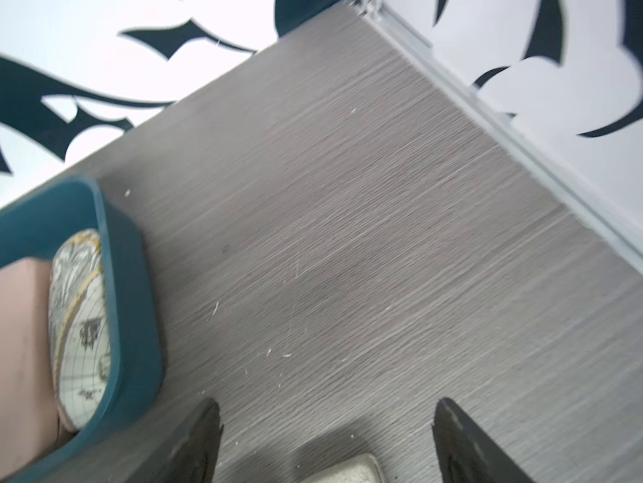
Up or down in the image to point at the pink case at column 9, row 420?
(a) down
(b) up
(a)
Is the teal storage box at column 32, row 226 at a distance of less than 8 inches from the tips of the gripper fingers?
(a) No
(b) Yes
(a)
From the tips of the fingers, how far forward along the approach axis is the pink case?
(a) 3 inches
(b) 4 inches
(a)
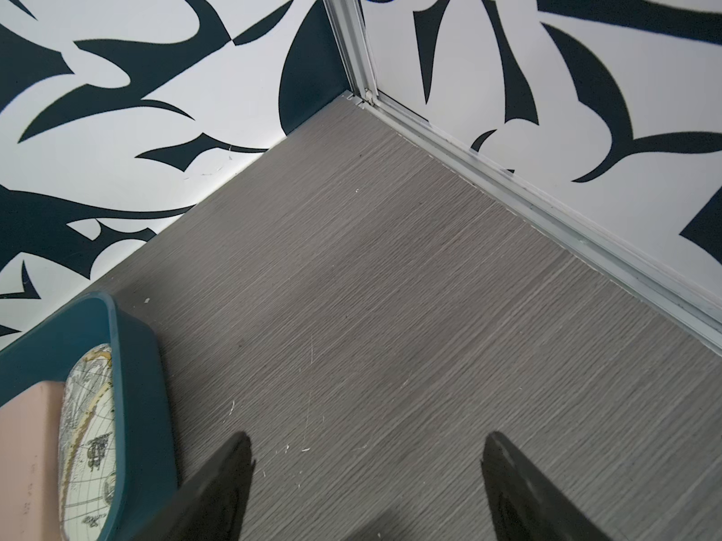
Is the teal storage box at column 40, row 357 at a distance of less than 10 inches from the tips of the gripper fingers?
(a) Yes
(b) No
(b)
